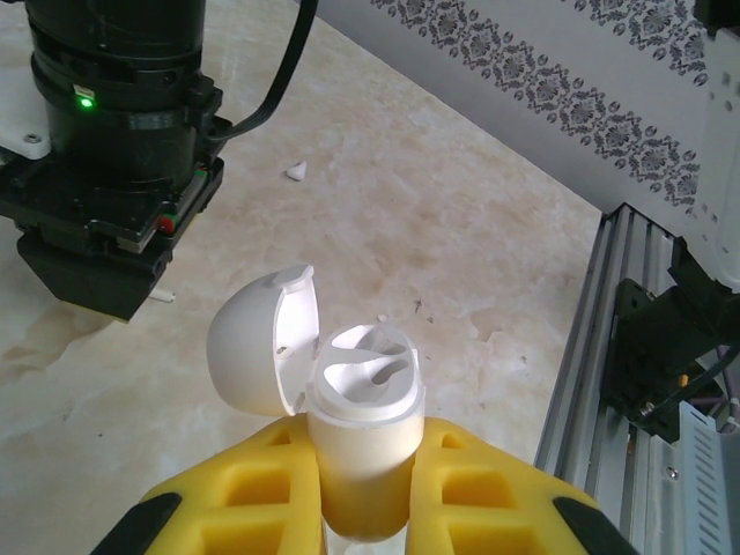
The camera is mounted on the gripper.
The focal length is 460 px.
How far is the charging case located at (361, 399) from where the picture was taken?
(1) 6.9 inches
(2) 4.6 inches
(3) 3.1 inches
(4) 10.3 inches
3
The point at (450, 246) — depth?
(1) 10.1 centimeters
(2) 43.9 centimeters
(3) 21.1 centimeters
2
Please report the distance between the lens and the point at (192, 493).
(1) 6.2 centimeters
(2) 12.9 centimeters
1
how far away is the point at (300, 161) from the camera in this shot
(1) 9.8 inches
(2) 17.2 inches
2
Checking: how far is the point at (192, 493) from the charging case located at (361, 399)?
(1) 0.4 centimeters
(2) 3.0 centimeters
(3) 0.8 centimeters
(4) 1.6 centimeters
2
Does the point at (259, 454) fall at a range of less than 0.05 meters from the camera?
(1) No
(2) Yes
1
